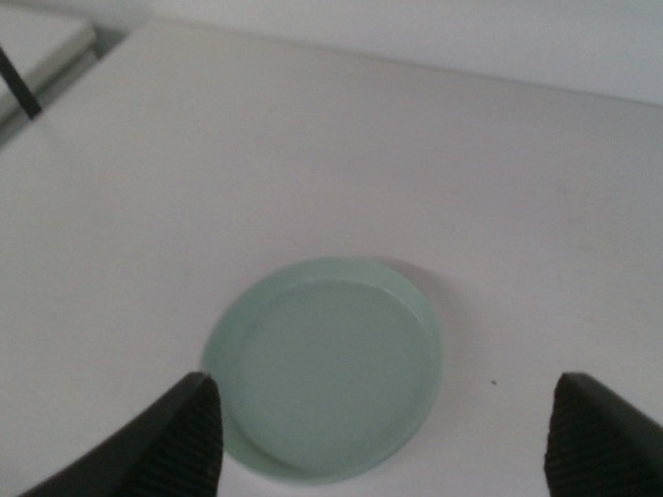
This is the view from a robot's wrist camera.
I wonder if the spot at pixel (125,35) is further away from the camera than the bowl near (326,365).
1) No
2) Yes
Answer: 2) Yes
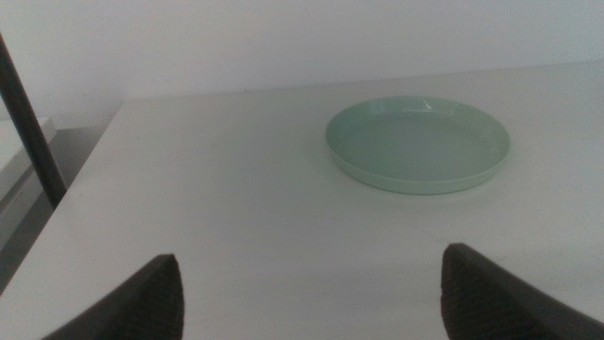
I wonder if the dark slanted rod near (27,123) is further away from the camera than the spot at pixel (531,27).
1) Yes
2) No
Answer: 2) No
